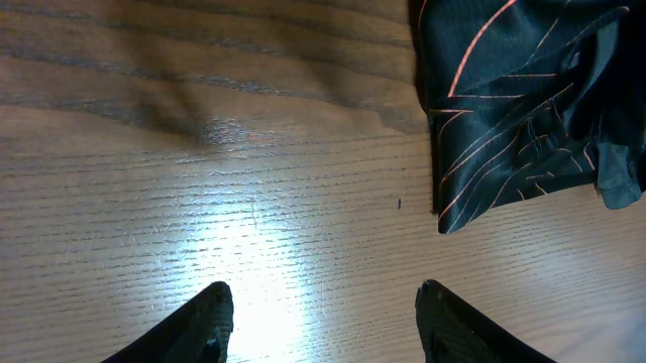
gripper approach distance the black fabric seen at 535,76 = 99 millimetres.
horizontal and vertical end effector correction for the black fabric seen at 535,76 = Right: 106 millimetres; up: 48 millimetres.
